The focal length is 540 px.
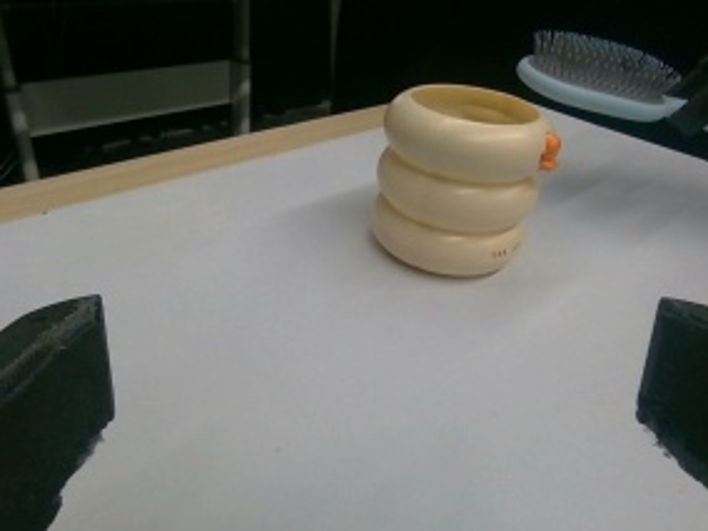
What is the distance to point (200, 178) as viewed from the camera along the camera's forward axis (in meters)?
0.429

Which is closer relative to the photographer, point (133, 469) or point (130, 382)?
point (133, 469)

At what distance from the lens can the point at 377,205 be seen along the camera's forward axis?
0.361 meters

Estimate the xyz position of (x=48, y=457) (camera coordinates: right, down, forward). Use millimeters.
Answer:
(-40, 25, 68)

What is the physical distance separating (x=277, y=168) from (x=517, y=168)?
0.725ft

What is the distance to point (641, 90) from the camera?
1.361 ft

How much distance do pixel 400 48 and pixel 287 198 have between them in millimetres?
1327

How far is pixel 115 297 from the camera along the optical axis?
29.4 cm

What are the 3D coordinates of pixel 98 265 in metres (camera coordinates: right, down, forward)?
(-0.153, 0.000, 0.317)

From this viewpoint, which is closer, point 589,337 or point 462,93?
point 589,337

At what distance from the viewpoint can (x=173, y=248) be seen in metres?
0.342

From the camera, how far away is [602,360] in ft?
0.993

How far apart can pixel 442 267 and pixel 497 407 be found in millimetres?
104

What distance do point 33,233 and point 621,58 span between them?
1.478 ft

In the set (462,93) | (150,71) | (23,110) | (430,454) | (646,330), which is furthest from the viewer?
(150,71)

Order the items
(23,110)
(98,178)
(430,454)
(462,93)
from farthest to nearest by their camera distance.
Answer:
(23,110), (98,178), (462,93), (430,454)

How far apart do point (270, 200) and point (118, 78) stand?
4.649ft

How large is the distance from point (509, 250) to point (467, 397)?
0.118 meters

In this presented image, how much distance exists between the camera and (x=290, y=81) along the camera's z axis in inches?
95.96

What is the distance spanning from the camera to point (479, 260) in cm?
33.8

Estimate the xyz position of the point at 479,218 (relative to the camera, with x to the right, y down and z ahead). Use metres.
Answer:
(0.073, -0.028, 0.322)

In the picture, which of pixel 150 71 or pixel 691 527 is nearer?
pixel 691 527

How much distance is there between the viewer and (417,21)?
1539 millimetres
